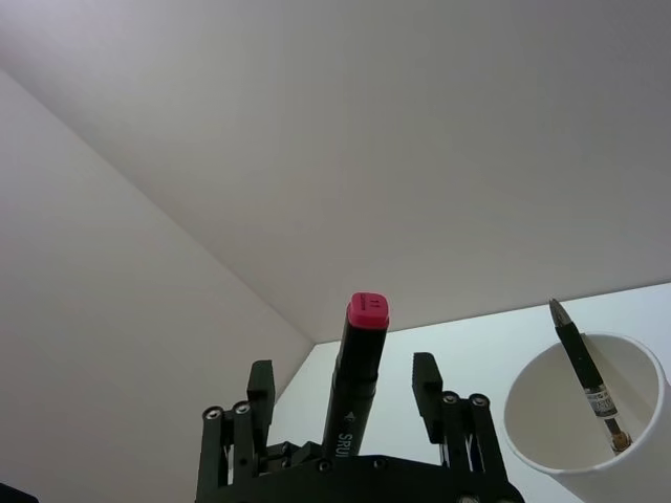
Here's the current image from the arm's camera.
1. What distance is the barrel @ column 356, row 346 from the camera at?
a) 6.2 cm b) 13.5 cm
b
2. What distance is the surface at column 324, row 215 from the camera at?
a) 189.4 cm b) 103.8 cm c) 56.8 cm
c
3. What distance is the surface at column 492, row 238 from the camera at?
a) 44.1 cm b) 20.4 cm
a
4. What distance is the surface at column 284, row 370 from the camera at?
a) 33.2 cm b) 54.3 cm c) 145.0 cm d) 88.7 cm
d
